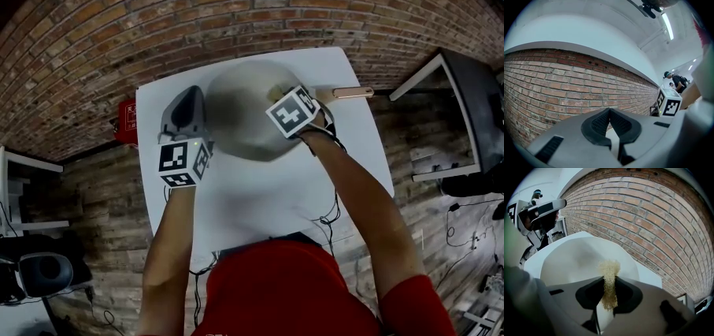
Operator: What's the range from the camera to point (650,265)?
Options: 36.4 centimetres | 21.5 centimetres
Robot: 36.4 centimetres
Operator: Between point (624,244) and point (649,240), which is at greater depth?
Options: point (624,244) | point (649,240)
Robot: point (624,244)
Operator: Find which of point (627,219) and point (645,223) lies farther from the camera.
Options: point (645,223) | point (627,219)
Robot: point (627,219)
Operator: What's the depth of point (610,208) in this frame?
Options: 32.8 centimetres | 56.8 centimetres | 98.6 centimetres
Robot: 32.8 centimetres
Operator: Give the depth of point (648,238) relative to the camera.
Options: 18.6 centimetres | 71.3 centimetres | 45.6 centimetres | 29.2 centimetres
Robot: 29.2 centimetres
